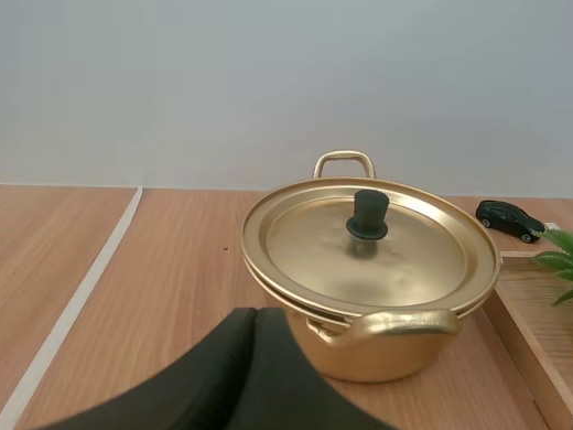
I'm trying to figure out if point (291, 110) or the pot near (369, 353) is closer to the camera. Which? pot near (369, 353)
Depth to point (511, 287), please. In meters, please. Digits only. 0.343
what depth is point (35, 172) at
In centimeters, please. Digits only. 49.3
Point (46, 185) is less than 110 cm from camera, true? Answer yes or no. yes
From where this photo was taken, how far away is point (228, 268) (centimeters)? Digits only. 37.3
